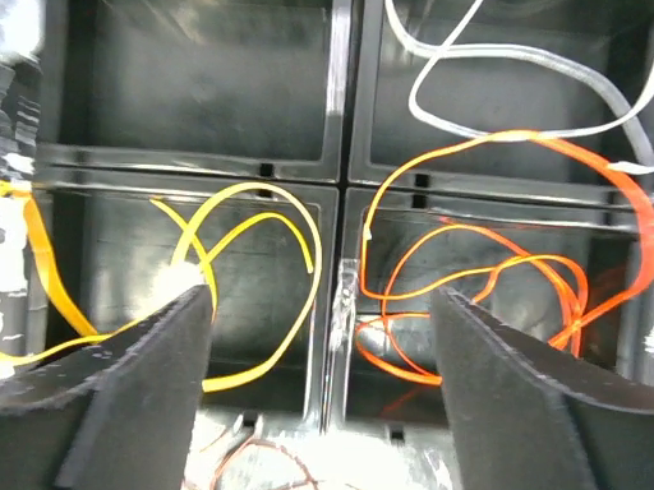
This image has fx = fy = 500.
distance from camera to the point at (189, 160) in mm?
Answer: 234 mm
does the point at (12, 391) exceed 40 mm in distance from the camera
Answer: Yep
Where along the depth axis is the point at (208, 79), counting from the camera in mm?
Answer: 309 mm
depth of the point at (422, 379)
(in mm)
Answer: 285 mm
